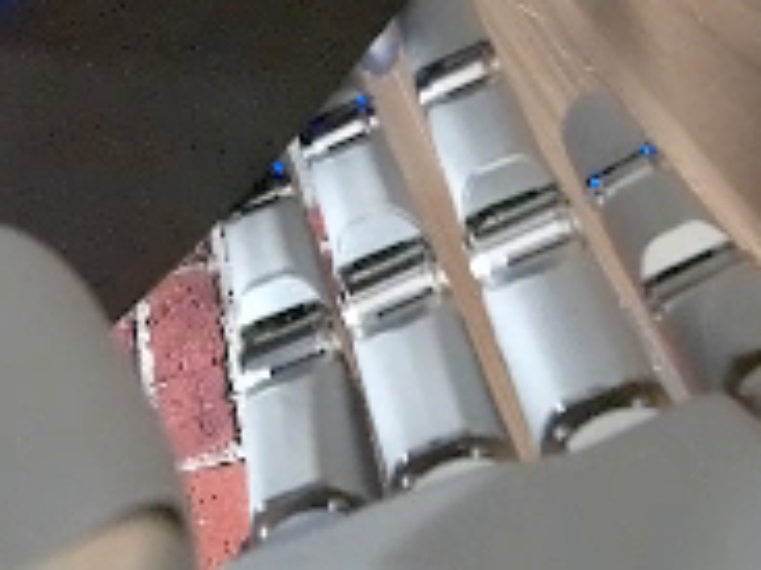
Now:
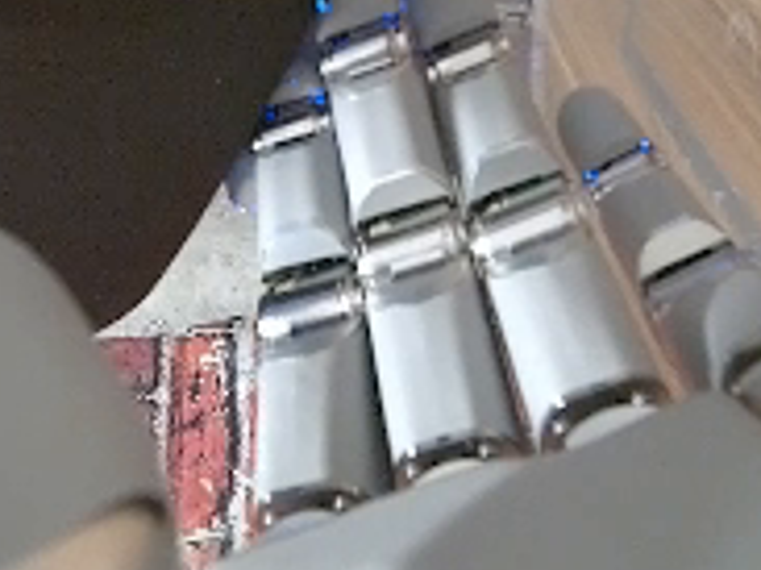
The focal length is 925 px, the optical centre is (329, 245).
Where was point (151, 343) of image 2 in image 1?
out of view
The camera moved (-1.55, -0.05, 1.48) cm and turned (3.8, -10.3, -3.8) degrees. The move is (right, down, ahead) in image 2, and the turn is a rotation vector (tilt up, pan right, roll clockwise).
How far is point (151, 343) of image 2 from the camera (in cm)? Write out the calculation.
Match in image 1: out of view, so can't triangulate
Estimated depth: about 86.2 cm
